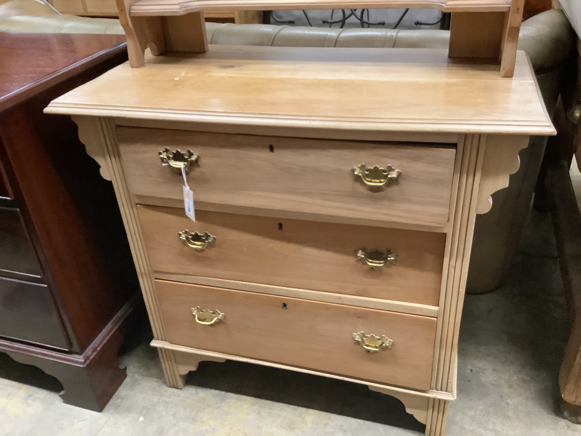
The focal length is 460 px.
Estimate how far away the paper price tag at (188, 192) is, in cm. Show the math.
Endpoints: (184, 165), (188, 217)
True size ≈ 10.1 cm
Size in pixels = √((188 - 184)² + (217 - 165)²) = 52 px
Depth = focal length × true size / size in pixels = 460 × 10.1 / 52 = 89.3 cm
